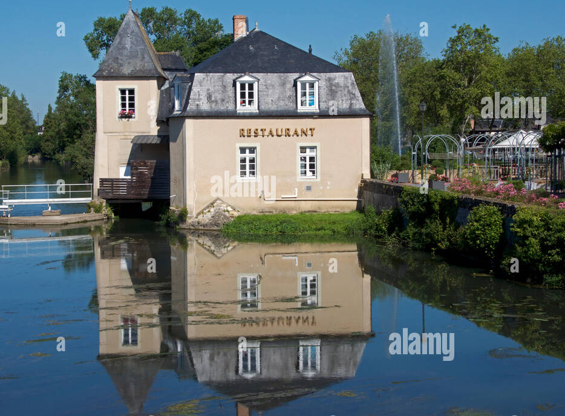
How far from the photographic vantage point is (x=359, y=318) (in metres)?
13.7

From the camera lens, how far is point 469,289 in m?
15.8

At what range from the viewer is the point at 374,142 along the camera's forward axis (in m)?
46.8

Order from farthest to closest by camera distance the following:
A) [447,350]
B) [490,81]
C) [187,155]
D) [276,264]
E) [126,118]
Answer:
[490,81]
[126,118]
[187,155]
[276,264]
[447,350]

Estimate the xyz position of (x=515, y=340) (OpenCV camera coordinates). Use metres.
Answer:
(3.91, 2.22, 11.97)

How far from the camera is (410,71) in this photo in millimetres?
56407

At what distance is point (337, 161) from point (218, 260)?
8957 millimetres

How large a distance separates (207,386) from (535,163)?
28118 millimetres

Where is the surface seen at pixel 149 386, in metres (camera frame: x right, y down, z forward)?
(-1.89, 2.52, 9.78)

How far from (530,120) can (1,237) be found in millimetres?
45940

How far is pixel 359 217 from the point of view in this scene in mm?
26233

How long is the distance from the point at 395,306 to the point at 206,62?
16.7m

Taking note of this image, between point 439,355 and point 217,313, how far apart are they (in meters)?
4.60

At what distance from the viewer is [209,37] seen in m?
67.4

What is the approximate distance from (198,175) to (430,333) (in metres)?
15.7

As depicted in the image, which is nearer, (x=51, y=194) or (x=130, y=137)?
(x=130, y=137)

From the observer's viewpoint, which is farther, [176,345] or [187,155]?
[187,155]

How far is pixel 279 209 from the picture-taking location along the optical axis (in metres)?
27.1

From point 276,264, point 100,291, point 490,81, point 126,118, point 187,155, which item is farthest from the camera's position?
point 490,81

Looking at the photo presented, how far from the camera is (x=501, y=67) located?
5025 cm

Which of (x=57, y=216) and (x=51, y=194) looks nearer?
(x=57, y=216)

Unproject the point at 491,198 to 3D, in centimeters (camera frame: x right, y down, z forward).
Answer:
(546, -24, 1861)

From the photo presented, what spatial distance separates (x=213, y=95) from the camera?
26.8 m
